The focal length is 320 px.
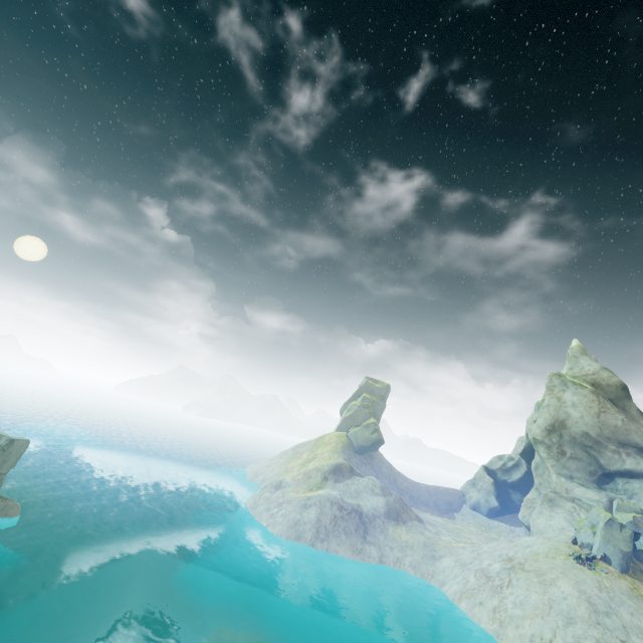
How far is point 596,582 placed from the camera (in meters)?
26.5

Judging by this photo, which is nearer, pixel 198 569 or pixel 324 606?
pixel 324 606

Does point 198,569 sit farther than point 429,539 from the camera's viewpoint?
No

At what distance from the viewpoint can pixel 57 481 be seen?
62.4m

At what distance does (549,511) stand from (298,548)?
28701 millimetres

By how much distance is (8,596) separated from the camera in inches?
1035

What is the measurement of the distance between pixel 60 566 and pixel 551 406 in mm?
60054

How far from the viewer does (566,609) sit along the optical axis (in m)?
24.9

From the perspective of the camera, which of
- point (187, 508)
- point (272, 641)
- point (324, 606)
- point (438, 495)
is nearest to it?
point (272, 641)

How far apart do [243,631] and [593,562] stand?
30965 mm

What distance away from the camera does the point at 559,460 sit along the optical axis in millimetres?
41438

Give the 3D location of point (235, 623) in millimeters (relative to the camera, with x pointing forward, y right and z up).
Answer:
(27578, -7369, -25898)

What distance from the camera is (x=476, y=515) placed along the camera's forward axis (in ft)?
181

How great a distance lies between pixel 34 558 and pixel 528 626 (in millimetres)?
43052

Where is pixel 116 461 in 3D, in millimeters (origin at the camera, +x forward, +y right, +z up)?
(73438, -46931, -32014)

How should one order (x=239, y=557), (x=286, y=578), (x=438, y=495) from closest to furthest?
(x=286, y=578), (x=239, y=557), (x=438, y=495)

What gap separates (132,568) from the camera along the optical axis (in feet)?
118

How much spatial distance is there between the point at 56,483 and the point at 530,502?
267 ft

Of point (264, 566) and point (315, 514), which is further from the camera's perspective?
point (315, 514)

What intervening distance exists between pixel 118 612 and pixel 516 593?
117ft

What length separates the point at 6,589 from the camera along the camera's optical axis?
1038 inches

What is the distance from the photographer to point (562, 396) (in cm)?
4497

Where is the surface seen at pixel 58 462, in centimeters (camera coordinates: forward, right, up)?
(6769, -5531, -2972)
